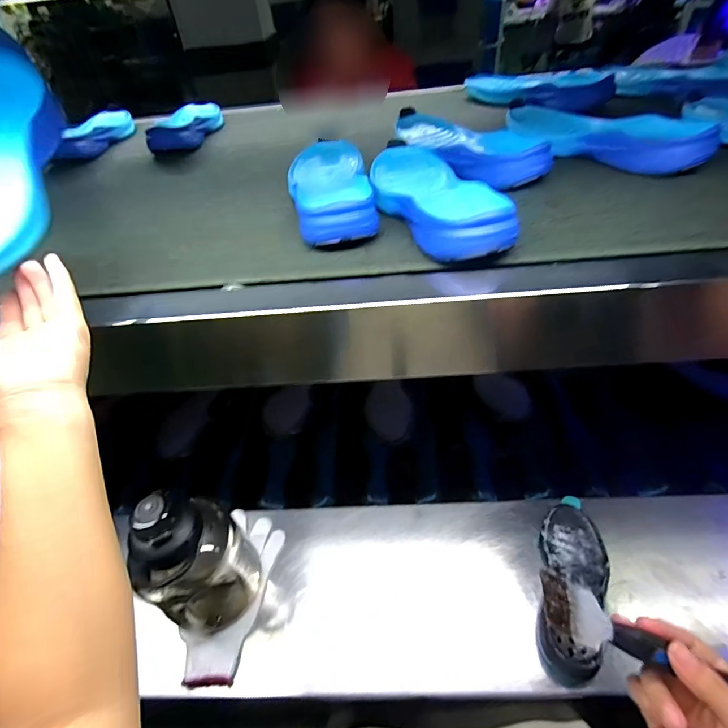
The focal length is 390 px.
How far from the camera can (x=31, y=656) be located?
212mm

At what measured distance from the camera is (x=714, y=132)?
436mm

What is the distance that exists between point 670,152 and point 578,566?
1.763 feet

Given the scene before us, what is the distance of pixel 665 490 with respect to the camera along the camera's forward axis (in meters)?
0.677

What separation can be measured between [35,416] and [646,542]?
73.3cm

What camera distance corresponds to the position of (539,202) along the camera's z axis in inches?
18.01

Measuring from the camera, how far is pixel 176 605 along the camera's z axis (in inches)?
17.39

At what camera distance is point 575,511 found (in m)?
0.587

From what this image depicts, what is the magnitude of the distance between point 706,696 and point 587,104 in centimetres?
78.7

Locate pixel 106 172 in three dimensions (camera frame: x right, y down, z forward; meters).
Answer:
(-0.450, -0.334, 0.682)

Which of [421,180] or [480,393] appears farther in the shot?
[480,393]

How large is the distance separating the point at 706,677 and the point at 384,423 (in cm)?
48.3

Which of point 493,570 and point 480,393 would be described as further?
point 480,393

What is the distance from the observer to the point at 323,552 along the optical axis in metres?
0.609

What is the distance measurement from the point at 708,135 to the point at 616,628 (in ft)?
1.686

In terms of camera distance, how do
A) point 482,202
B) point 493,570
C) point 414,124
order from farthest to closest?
point 414,124, point 493,570, point 482,202

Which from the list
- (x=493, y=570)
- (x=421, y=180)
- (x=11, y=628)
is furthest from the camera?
(x=493, y=570)

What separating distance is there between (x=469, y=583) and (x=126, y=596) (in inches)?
18.74

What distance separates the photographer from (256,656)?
20.42 inches

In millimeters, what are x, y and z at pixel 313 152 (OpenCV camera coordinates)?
(-75, -314, 579)

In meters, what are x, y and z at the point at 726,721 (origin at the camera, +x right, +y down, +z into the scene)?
(0.224, 0.221, 0.242)

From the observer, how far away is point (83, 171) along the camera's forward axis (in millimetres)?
690

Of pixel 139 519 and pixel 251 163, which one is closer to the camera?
pixel 139 519
